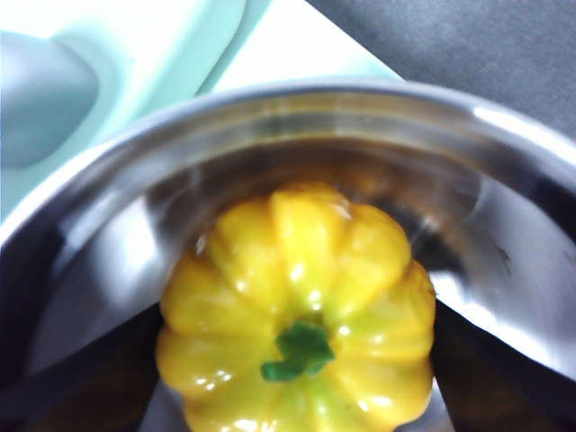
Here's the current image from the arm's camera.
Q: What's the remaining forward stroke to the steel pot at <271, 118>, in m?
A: 0.009m.
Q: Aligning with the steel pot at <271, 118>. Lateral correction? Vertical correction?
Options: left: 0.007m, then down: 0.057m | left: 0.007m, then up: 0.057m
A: left: 0.007m, then up: 0.057m
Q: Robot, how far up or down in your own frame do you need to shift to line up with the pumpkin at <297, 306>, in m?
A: Up: 0.018m.
